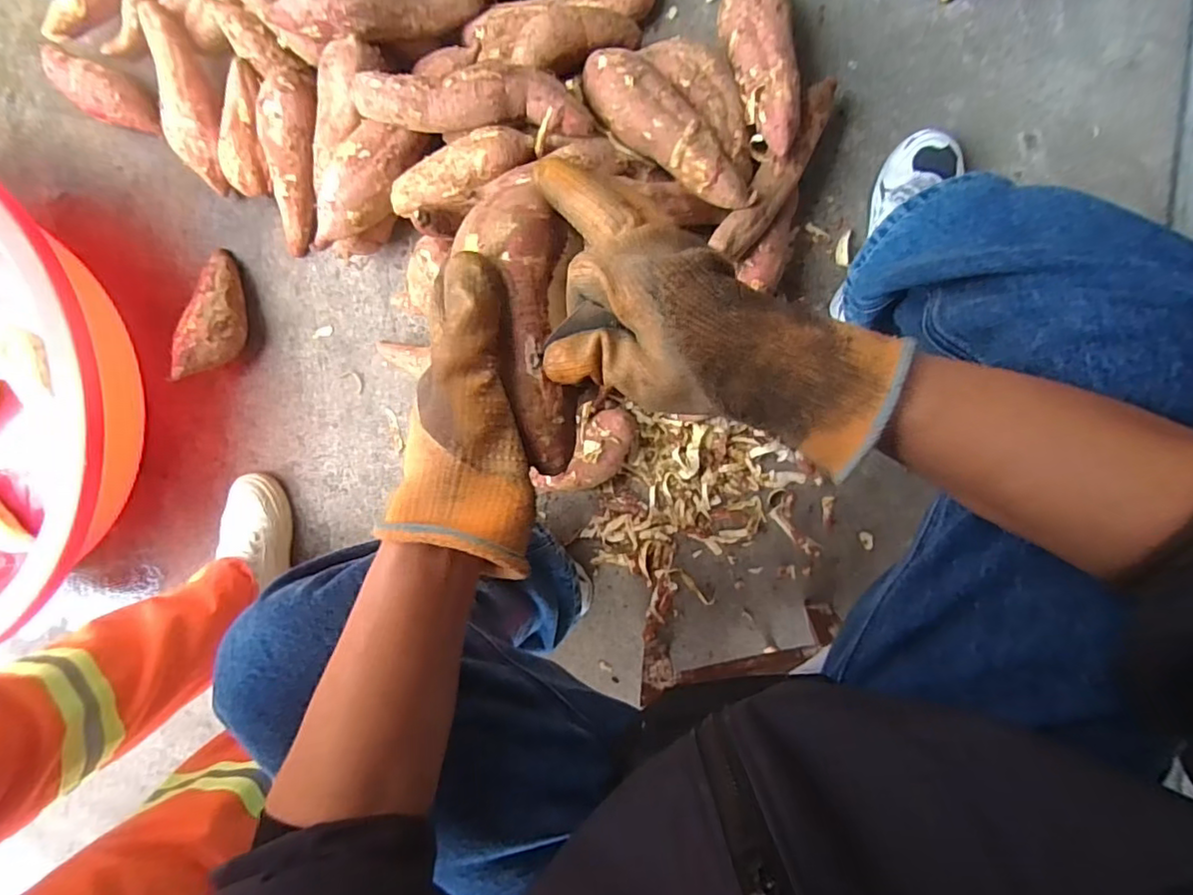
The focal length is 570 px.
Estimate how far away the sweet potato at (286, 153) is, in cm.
71.4
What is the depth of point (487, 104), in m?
0.58
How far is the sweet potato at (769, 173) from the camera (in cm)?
62.8
